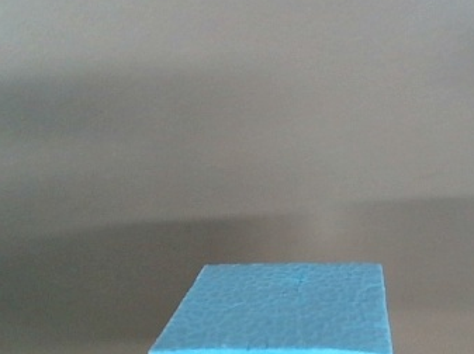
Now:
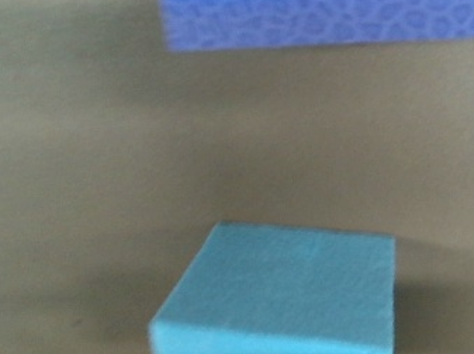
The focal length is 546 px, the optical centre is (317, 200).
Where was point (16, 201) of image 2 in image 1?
out of view
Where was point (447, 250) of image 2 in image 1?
out of view
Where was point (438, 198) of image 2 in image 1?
out of view
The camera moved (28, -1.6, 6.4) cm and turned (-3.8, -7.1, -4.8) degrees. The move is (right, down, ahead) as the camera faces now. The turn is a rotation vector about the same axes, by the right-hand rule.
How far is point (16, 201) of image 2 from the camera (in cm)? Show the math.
Same point in image 1: out of view, so can't triangulate
Depth ≈ 19.2 cm
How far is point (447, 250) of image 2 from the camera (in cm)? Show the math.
Same point in image 1: out of view, so can't triangulate
Depth ≈ 17.9 cm
